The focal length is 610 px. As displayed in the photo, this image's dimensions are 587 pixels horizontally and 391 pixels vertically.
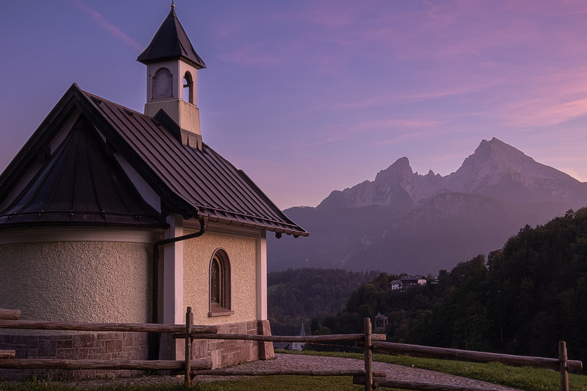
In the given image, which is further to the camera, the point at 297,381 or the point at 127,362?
the point at 297,381

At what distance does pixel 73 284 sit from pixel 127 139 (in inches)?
150

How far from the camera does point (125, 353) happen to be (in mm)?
13322

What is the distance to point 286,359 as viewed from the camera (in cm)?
1898

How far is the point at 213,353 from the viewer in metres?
14.9

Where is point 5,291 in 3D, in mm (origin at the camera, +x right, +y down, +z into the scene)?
(-6481, 2153, 13690)

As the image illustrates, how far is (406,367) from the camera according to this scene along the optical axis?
17512mm

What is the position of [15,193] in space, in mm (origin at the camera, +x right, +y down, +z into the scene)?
(-7224, -52, 15844)

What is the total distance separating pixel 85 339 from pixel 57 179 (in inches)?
142

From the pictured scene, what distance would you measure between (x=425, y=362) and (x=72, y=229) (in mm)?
11396

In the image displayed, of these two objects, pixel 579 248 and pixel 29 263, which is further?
pixel 579 248

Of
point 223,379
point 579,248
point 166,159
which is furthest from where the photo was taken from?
point 579,248

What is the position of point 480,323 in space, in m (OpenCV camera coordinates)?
(24.36, 16.80, 79.47)

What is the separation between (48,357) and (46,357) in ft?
0.21

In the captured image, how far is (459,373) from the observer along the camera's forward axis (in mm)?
16529

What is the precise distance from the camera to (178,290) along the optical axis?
549 inches

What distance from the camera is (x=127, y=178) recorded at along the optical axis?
1445cm

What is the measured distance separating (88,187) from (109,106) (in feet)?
12.0

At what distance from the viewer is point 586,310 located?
68.9m

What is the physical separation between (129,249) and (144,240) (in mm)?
411

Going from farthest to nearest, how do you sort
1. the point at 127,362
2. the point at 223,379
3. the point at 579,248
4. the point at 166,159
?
1. the point at 579,248
2. the point at 166,159
3. the point at 223,379
4. the point at 127,362

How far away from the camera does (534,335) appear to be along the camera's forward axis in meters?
75.6

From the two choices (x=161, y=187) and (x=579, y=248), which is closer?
(x=161, y=187)
